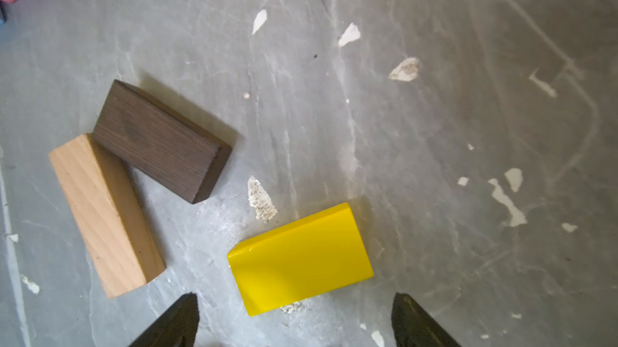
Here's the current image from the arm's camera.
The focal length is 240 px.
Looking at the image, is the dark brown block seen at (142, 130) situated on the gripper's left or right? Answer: Left.
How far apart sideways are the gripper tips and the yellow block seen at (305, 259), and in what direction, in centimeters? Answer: Right by 0.6 cm.
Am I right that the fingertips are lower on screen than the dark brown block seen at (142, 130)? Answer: Yes.
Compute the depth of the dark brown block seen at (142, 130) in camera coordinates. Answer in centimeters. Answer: 10.7 cm.
